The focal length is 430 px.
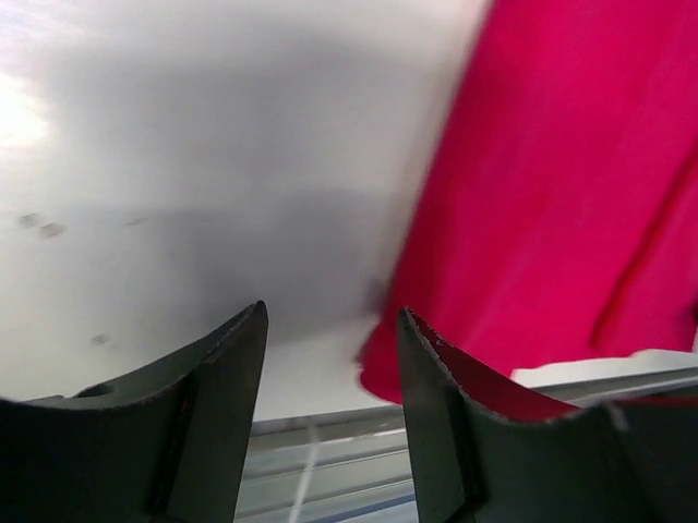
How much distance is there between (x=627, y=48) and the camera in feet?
0.490

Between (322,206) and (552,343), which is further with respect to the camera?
(552,343)

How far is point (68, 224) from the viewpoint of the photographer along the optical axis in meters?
0.111

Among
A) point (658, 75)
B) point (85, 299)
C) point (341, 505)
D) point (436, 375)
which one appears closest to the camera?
point (436, 375)

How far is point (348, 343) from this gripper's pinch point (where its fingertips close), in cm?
3.0

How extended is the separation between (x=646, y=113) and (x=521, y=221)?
0.223 feet

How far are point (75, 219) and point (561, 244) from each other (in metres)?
0.190

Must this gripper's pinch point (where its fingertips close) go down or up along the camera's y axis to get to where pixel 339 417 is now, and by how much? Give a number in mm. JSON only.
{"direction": "down", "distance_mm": 55}

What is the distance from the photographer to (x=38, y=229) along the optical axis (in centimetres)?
10.9

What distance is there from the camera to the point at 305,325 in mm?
161

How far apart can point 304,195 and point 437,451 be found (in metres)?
0.084

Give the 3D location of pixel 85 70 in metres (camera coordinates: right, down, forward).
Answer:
(-0.060, -0.044, 0.097)

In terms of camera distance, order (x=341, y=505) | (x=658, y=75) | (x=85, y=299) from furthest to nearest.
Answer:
(x=341, y=505), (x=658, y=75), (x=85, y=299)

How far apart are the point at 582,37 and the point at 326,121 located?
91 mm

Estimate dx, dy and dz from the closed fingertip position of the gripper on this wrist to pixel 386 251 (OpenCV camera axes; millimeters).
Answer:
(20, -23, 9)

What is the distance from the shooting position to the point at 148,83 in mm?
103

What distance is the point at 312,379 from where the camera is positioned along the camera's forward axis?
0.580 feet

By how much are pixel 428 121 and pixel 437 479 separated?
105 mm

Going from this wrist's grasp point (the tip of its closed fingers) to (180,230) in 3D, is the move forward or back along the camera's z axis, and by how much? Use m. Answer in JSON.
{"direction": "back", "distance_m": 0.026}

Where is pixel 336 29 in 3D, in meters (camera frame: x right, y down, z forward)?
(-0.003, -0.063, 0.113)

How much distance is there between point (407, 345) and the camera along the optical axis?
0.398ft

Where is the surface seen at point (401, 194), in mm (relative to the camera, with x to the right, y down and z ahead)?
(19, -24, 148)

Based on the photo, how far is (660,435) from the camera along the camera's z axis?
0.032 m

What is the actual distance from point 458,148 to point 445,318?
0.072 m

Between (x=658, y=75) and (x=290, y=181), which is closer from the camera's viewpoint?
(x=290, y=181)

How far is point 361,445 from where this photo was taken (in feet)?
0.700

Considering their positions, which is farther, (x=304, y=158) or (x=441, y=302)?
(x=441, y=302)
